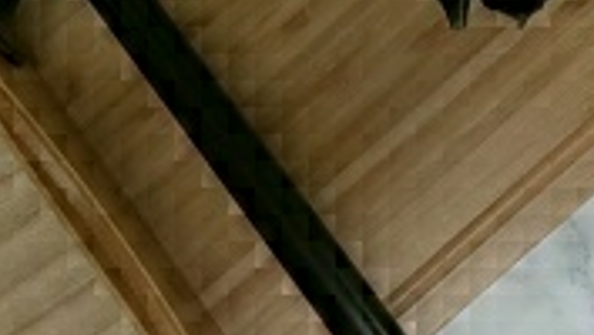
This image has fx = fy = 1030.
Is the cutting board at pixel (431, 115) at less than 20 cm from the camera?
nope
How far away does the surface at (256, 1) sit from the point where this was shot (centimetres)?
44.5 cm
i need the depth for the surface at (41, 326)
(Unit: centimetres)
42.7 cm
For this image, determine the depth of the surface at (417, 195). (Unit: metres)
0.425 m
